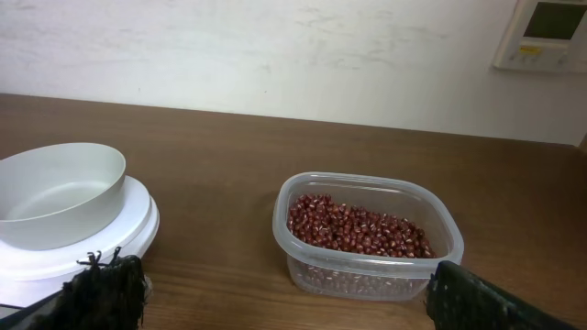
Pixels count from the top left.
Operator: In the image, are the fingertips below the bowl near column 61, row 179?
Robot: Yes
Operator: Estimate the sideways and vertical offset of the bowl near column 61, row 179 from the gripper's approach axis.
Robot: Left 244 millimeters, down 73 millimeters
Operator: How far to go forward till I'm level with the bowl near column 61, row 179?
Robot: 204 millimeters
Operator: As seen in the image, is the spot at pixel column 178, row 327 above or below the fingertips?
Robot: Below
